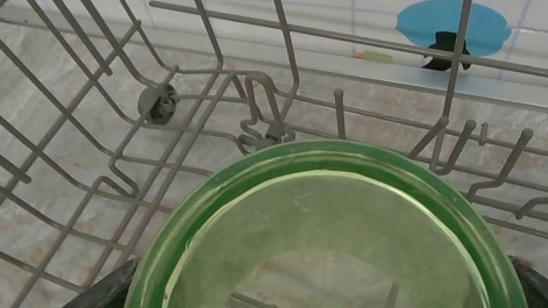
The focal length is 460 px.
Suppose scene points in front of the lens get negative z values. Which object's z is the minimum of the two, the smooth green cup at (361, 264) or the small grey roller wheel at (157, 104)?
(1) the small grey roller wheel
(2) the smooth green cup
(1)
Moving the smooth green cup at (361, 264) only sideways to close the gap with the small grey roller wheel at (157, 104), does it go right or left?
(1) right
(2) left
(2)
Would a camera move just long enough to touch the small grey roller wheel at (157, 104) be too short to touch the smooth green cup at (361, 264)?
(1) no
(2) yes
(1)
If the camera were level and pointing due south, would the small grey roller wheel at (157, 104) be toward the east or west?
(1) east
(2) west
(1)
